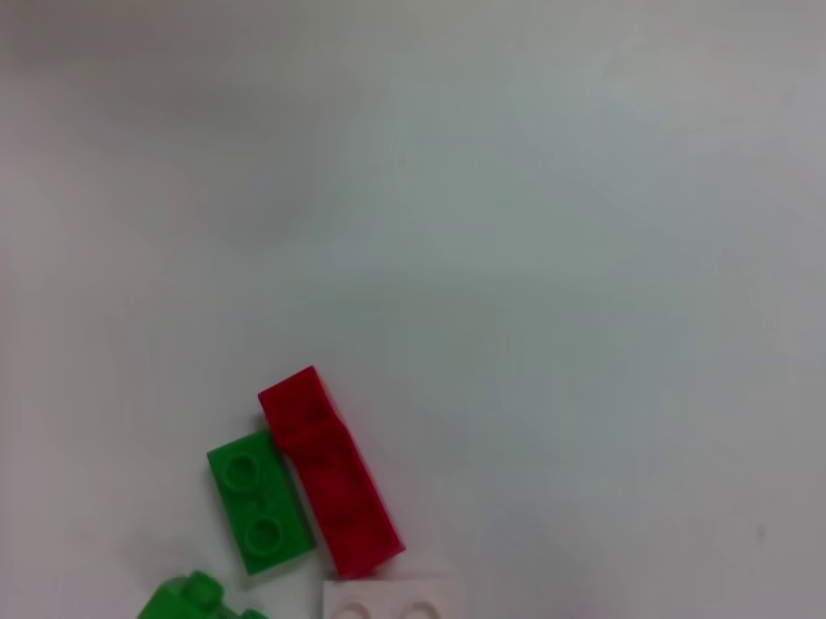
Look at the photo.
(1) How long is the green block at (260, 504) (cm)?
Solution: 3.0 centimeters
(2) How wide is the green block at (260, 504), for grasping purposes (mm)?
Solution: 17 millimeters
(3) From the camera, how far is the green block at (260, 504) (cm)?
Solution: 18.1 centimeters
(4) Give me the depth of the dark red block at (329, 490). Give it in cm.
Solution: 18.2 centimeters
